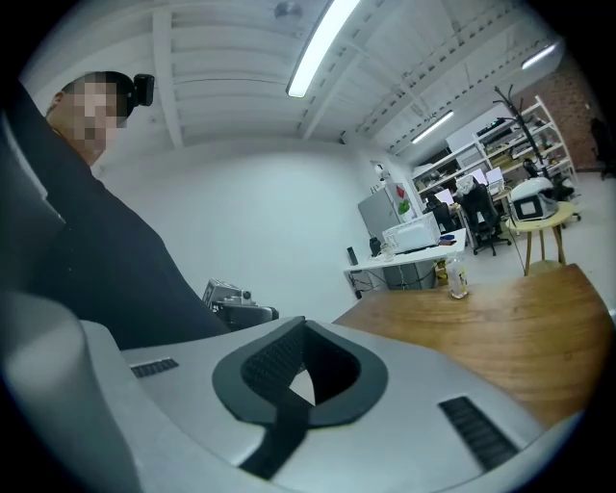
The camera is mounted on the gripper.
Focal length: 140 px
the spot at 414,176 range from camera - 3.2 m
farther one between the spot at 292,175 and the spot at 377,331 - the spot at 292,175
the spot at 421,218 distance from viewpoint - 1.0 m
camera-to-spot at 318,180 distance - 1.9 m
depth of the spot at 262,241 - 1.4 m
